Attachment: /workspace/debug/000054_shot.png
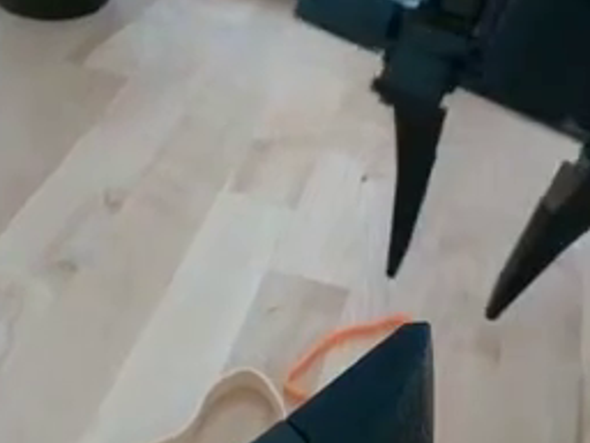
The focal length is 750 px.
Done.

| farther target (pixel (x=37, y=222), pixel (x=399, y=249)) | pixel (x=37, y=222) |
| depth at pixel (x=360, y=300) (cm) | 43.1 |
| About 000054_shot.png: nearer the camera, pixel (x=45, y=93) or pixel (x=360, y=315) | pixel (x=360, y=315) |
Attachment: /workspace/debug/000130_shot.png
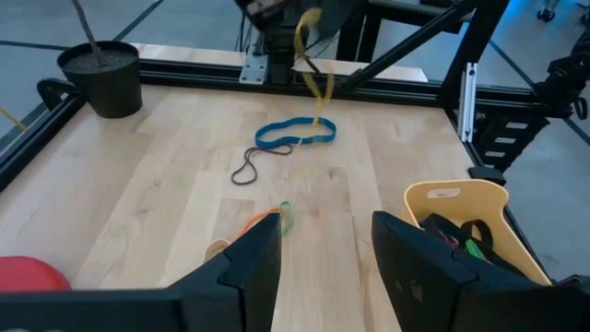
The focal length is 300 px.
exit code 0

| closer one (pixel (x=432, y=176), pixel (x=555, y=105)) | pixel (x=432, y=176) |
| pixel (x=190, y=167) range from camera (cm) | 46.6 |
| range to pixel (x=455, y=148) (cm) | 55.0 |
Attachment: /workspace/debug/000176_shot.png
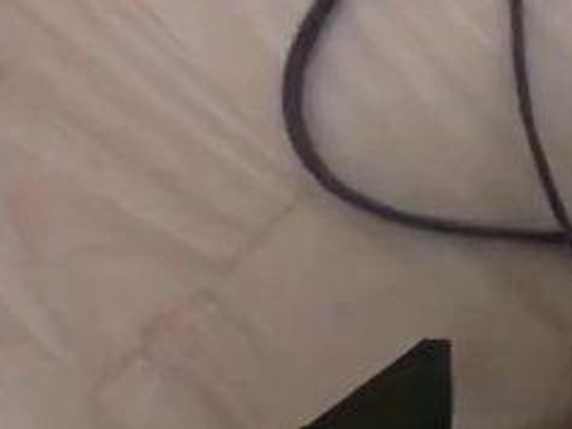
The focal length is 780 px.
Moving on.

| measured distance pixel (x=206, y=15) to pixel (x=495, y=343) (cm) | 6.1 |
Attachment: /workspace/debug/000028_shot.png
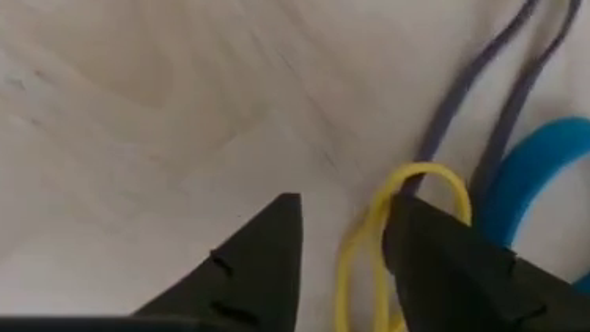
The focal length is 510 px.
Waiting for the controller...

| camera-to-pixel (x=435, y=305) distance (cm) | 8.1 |
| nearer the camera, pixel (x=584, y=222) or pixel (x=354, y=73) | pixel (x=354, y=73) |
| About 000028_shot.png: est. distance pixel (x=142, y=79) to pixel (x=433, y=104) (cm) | 6.0 |
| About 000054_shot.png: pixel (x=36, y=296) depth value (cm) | 42.3 |
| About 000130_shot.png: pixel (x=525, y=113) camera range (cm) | 64.4 |
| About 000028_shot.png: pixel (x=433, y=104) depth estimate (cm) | 10.7 |
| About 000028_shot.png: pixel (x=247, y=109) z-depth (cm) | 10.1 |
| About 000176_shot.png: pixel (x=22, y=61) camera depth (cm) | 12.3 |
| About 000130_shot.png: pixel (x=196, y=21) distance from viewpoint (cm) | 293.7 |
